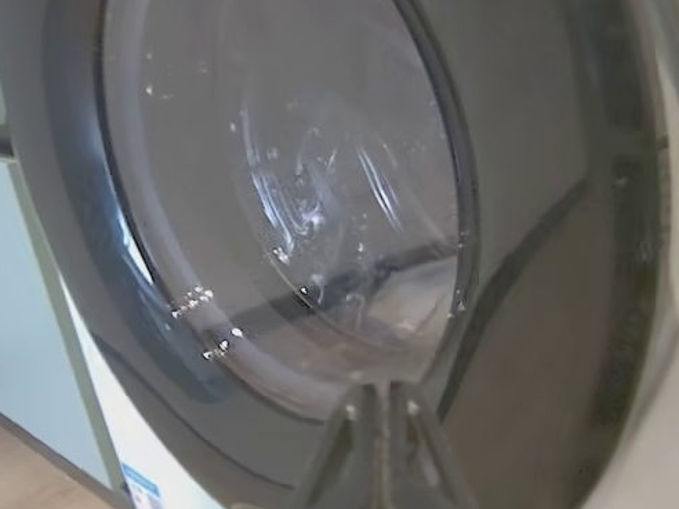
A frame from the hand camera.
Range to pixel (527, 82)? 234 mm.
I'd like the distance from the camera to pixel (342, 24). 336 mm.
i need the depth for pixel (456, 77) 261 mm.
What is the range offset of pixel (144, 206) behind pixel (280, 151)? 107 mm.
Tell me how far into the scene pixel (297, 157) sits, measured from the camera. 402 mm.
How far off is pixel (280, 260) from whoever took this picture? 449 mm.
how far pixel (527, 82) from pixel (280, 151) 204 mm.
